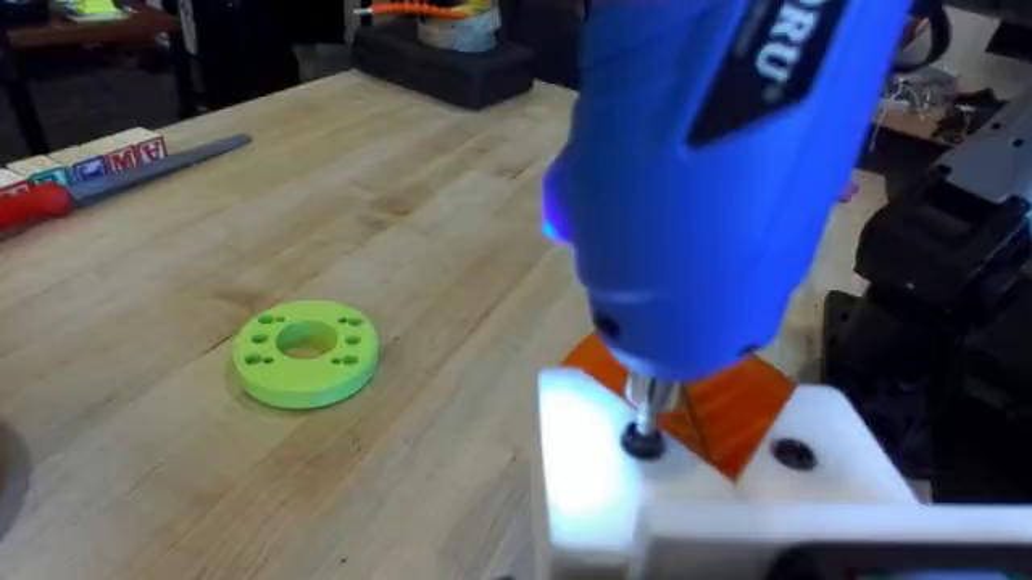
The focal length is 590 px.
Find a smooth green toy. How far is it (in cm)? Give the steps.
Pixel: (307, 345)
Edge pixels: (233, 355), (376, 355)
Apparent span = 376 - 233 = 143 px
Physical span: about 8.7 cm
Depth = focal length * physical span / apparent span = 590 * 8.7 / 143 = 35.9 cm
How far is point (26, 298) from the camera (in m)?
0.406
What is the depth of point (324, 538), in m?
0.295
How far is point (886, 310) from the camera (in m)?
0.400
